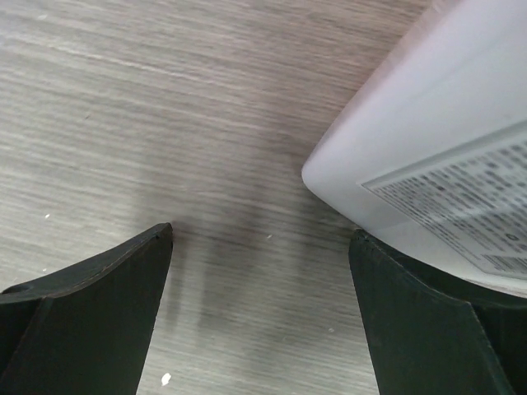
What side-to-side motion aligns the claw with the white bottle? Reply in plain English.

The lateral shift required before the jaws line up with the white bottle is 4.1 cm to the right.

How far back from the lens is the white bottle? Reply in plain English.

The picture puts the white bottle at a depth of 7.7 cm.

